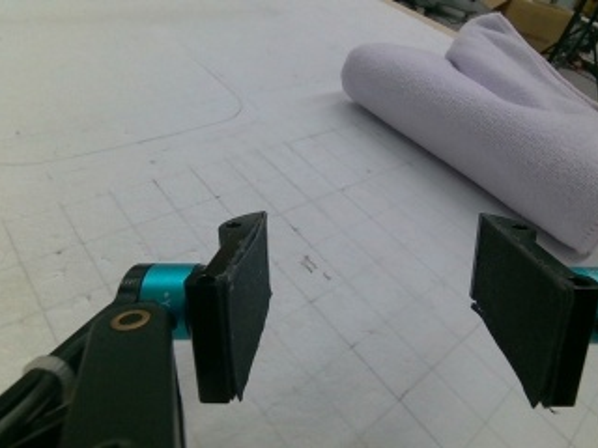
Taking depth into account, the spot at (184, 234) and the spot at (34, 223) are 5.6 cm apart.
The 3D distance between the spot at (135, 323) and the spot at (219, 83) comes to 24.1 cm.
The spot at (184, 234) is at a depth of 17.6 cm.
